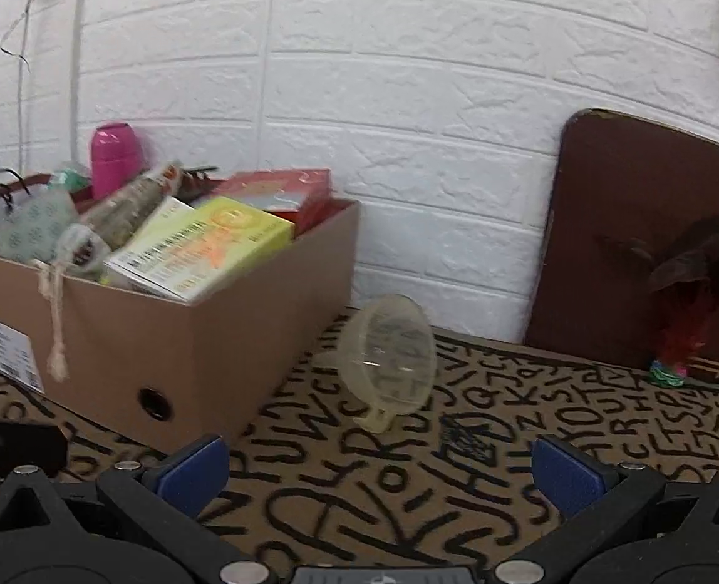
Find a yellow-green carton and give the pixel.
(208,249)
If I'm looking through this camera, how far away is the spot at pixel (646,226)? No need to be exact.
0.40 m
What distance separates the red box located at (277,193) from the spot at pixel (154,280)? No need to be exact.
0.18 m
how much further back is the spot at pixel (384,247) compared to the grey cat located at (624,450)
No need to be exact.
not found
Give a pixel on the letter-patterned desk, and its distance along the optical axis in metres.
(652,446), 0.31 m
